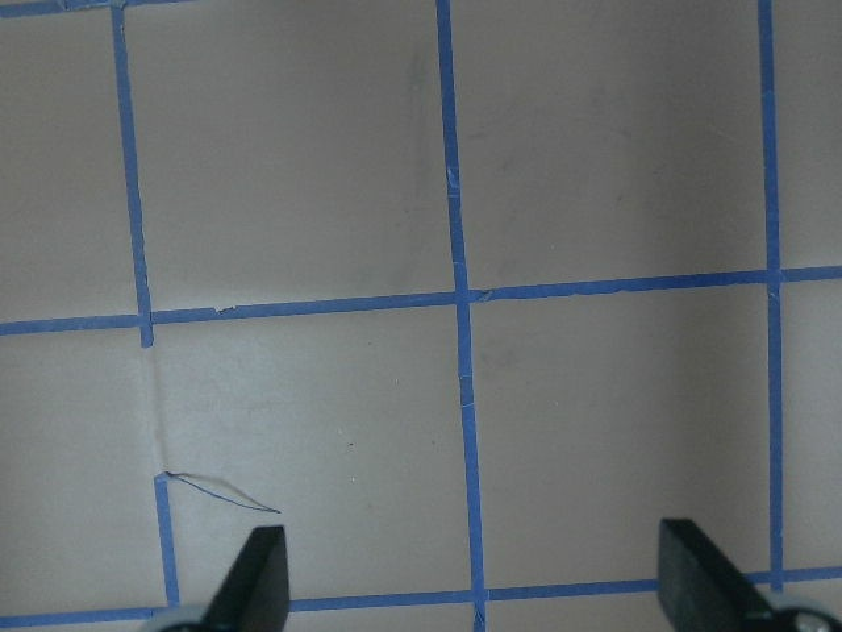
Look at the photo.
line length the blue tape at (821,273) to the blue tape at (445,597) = 38.8 cm
